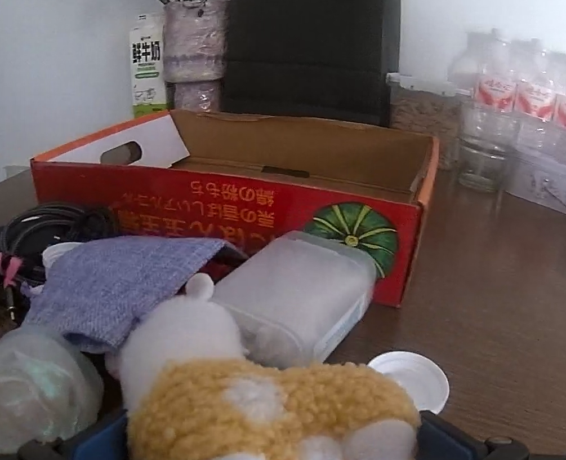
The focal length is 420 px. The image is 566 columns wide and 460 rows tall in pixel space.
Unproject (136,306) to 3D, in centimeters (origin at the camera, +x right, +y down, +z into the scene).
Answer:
(-7.0, 3.5, 18.9)

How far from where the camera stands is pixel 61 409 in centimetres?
12.5

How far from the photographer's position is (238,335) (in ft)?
0.477

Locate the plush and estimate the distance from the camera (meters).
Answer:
(273, 437), 0.098 meters

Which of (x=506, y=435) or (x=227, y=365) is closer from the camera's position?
(x=227, y=365)

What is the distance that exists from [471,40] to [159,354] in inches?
25.79

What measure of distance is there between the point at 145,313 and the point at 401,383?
0.414 ft

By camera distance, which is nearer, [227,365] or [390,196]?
[227,365]

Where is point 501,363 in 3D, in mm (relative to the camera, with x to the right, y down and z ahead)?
(130, 73, 214)

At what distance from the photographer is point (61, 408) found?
126 millimetres

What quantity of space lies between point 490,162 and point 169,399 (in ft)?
1.708

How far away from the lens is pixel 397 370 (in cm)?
19.1

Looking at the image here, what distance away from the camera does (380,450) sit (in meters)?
0.101

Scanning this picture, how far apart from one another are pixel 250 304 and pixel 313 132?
1.031ft

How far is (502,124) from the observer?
52.5 centimetres

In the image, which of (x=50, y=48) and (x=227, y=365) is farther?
(x=50, y=48)

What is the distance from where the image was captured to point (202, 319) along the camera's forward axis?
14.4cm

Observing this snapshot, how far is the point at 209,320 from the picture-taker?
14.3cm
